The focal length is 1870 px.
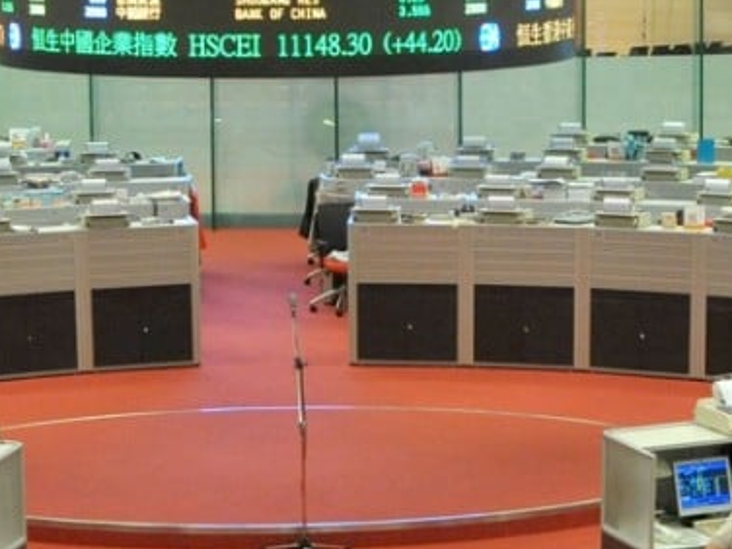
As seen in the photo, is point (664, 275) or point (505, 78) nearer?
point (664, 275)

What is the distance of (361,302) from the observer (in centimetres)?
1494

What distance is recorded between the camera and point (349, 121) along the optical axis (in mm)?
22613

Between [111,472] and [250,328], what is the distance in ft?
15.0

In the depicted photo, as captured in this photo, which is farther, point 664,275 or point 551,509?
point 664,275

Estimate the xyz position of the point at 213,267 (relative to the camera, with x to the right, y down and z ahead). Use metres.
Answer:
(-1.58, -0.07, 19.31)

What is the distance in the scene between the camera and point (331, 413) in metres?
13.4

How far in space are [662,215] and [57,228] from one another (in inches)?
189

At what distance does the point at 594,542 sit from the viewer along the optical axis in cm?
1088

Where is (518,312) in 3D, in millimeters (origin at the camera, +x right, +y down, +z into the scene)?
(1203, 299, 14826)

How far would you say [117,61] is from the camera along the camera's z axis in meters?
9.78

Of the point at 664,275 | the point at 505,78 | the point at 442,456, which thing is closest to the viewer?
the point at 442,456

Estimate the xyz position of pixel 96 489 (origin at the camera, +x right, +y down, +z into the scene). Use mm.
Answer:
(-1662, 1325, 11483)

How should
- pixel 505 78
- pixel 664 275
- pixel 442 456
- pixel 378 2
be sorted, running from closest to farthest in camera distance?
pixel 378 2 < pixel 442 456 < pixel 664 275 < pixel 505 78

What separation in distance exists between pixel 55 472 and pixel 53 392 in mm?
2333

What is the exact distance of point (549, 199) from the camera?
52.3ft

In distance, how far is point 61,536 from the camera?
1085 centimetres

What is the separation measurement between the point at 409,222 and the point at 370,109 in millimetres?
7929

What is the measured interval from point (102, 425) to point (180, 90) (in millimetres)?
10027

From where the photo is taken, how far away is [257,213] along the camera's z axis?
22.4 metres

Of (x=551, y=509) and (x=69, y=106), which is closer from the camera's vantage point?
(x=551, y=509)

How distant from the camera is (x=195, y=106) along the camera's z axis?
22.4 meters

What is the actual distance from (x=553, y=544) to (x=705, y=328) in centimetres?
396
